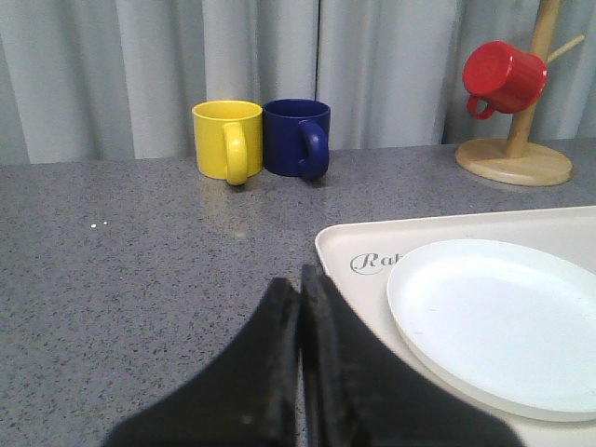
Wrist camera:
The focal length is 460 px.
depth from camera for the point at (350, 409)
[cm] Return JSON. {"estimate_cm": 6.4}
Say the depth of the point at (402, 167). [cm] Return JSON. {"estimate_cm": 62.9}
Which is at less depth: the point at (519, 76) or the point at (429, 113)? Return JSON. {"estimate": "point at (519, 76)"}
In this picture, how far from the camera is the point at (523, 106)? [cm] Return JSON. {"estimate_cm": 55.1}
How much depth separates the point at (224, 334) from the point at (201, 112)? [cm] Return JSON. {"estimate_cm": 25.9}
